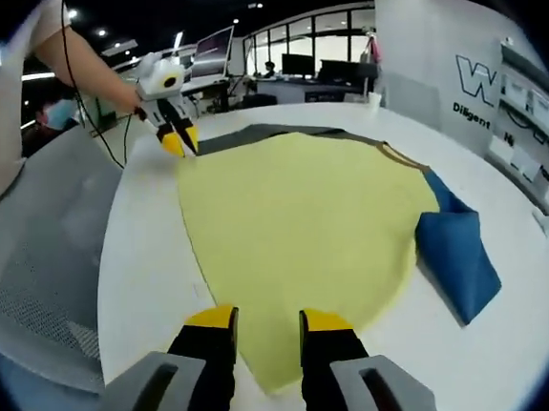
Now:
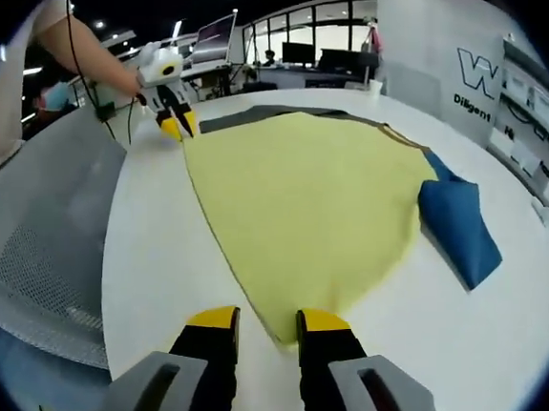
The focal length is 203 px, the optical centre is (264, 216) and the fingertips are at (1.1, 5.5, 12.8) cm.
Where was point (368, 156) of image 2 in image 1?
[364, 182]
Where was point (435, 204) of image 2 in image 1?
[433, 237]
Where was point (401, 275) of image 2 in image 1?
[393, 315]
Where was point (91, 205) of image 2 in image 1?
[86, 220]
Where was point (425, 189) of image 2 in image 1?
[423, 221]
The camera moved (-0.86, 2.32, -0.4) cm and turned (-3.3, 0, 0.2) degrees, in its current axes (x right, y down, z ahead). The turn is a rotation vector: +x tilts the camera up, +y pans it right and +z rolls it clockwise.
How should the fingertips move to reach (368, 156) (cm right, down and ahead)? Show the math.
Same point in image 1: (364, 182)
Lens distortion: too large to triangulate
Depth ≈ 26.5 cm
Right of the camera ≈ 15.4 cm
Down from the camera ≈ -9.0 cm
From the fingertips = (right, down, depth) − fingertips = (15.4, -9.0, 26.5) − (1.1, 5.5, 12.8) = (14.3, -14.5, 13.7) cm
Would the fingertips close on that exact spot? no
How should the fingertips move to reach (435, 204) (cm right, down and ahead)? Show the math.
Same point in image 1: (433, 237)
Lens distortion: too large to triangulate
Depth ≈ 14.9 cm
Right of the camera ≈ 17.1 cm
Down from the camera ≈ -1.2 cm
From the fingertips = (right, down, depth) − fingertips = (17.1, -1.2, 14.9) − (1.1, 5.5, 12.8) = (16.0, -6.7, 2.1) cm
Would the fingertips close on that exact spot? no
